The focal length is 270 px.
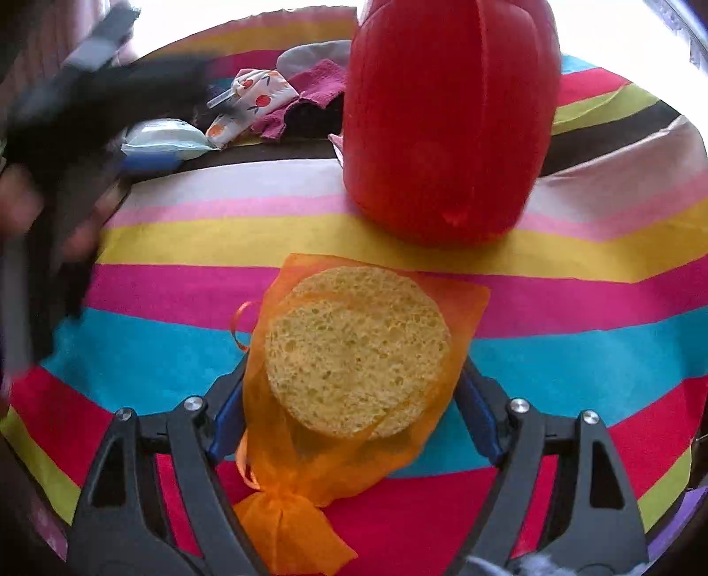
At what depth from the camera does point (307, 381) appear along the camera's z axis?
0.282ft

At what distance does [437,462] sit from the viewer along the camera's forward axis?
0.328 feet

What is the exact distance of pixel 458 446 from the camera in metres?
0.104

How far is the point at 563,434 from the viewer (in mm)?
59

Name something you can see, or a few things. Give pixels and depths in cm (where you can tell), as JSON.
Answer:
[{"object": "striped tabletop", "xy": [177, 248], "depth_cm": 16.2}, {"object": "orange mesh pouch", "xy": [354, 399]}, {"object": "red bag", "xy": [447, 120]}]

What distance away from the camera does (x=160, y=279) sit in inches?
5.94

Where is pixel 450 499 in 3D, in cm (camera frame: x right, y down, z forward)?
(4.2, 9.5, 8.8)

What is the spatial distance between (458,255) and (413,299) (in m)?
0.074

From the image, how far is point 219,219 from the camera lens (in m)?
0.175

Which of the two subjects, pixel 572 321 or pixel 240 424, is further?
pixel 572 321

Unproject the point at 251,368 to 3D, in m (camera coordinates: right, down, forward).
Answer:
(-0.038, 0.030, 0.091)

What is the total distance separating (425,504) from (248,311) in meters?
0.132

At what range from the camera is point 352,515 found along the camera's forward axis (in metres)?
0.087

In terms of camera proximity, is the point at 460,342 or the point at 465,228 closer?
the point at 460,342

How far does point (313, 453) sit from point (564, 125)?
0.341 metres

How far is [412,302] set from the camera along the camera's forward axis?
99 millimetres

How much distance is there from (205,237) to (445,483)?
203 mm

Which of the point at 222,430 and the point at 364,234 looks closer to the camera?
the point at 222,430
